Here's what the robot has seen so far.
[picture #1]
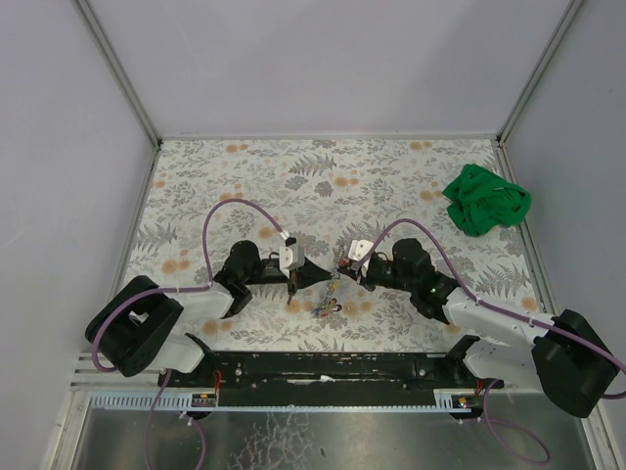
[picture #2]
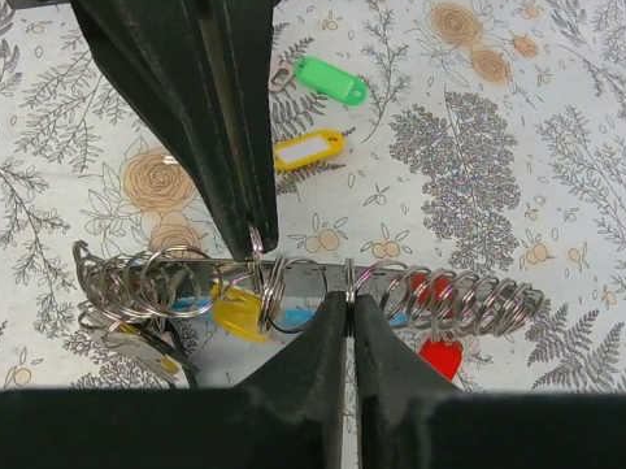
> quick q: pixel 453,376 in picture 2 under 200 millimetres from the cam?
no
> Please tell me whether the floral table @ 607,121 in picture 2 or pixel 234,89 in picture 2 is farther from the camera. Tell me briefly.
I think the floral table @ 607,121 in picture 2.
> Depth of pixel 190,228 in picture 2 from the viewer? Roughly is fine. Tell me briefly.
Pixel 190,228 in picture 2 sits about 276 millimetres away.
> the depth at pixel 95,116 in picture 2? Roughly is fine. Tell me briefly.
Around 293 millimetres.
